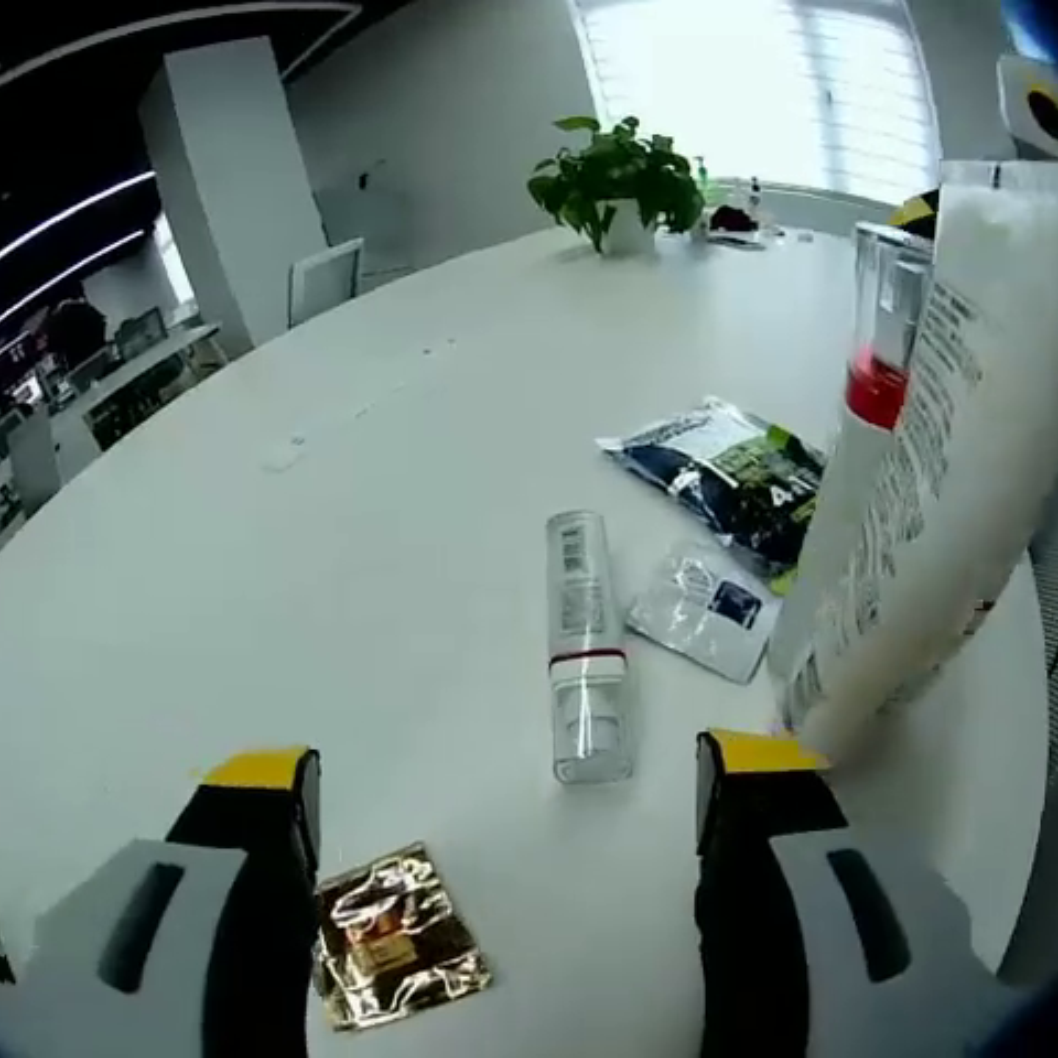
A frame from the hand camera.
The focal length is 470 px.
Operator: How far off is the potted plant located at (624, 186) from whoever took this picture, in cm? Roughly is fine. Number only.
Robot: 69
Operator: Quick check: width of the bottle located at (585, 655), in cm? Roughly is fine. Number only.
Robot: 3
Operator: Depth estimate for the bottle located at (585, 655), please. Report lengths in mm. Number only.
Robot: 159
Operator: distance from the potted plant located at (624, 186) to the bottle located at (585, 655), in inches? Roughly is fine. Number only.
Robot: 35
